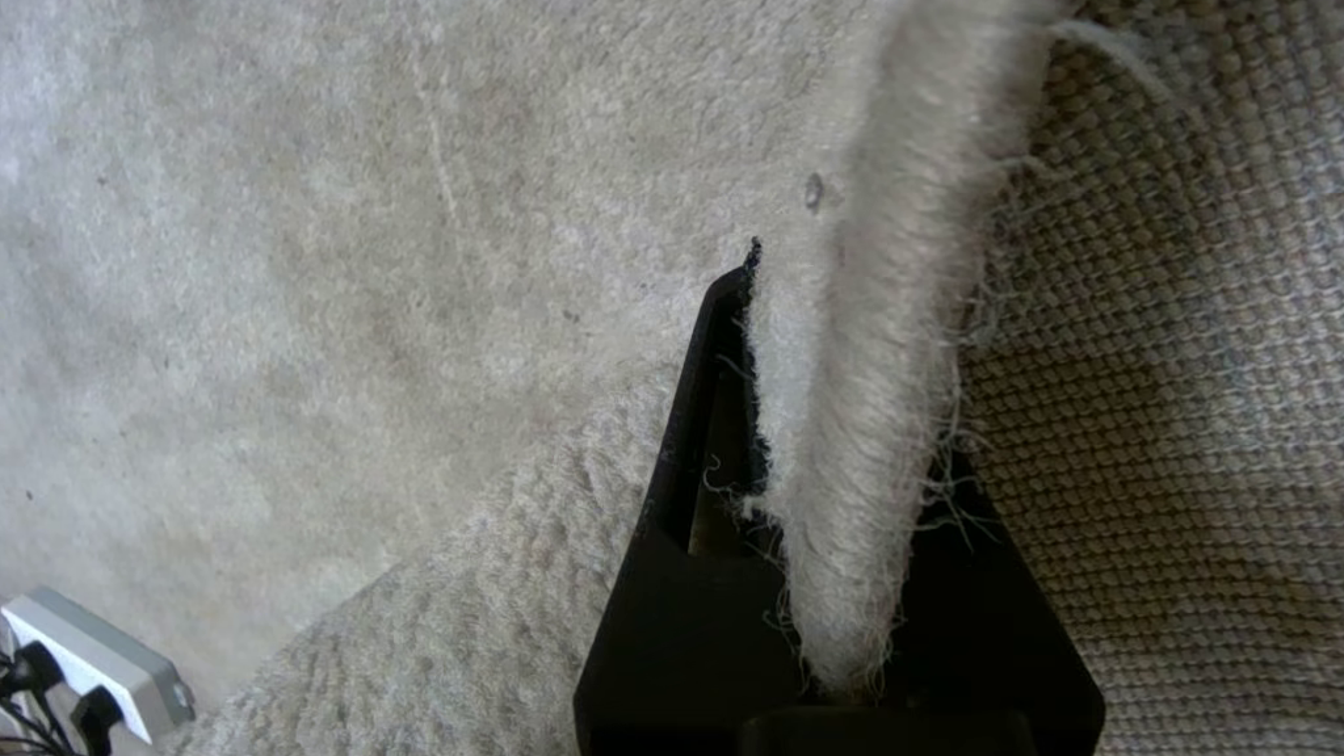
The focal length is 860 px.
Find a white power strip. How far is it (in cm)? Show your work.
Position in the image: (104, 659)
Edge pixels: (76, 691), (120, 630)
Size in pixels = √((120 − 76)² + (691 − 630)²) = 75 px
True size ≈ 6.0 cm
Distance from the camera = focal length × true size / size in pixels = 860 × 6.0 / 75 = 68.8 cm
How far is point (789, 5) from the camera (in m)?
0.21
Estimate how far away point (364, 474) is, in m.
0.40
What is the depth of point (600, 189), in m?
0.27
